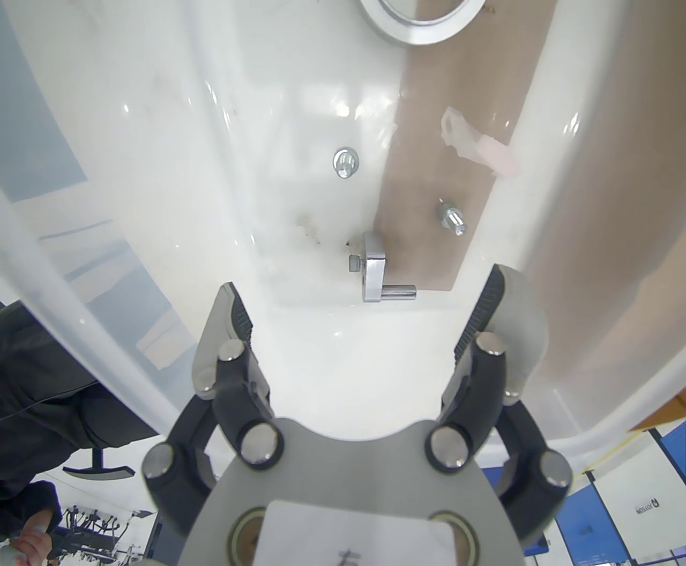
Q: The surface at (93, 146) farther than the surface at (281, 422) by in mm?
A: 51 mm
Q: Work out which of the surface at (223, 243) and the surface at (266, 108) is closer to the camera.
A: The surface at (266, 108)
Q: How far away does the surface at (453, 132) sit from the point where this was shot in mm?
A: 124 mm
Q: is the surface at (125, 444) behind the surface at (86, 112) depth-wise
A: Yes
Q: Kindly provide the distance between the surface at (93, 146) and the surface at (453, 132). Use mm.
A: 176 mm
